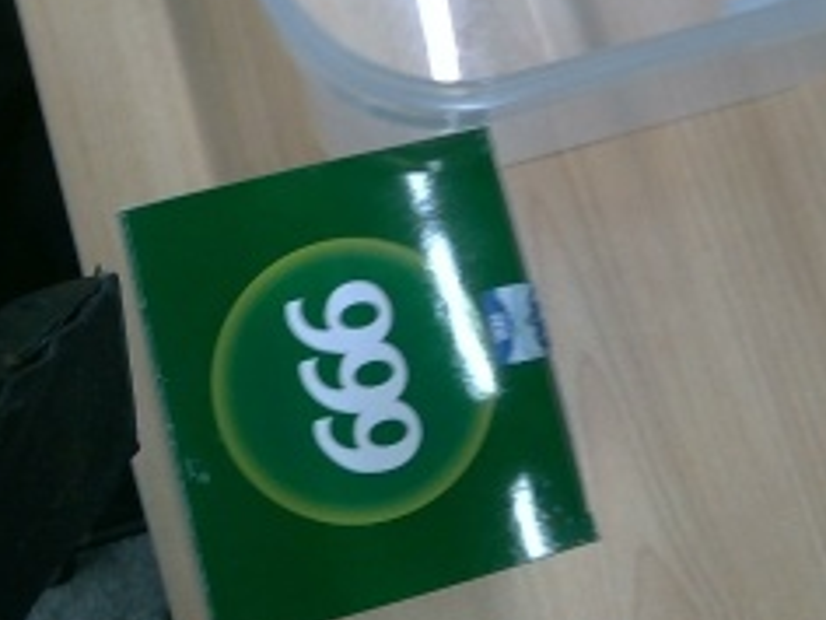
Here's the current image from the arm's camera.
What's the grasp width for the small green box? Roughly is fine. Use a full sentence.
Measured across, the small green box comes to 7 cm.
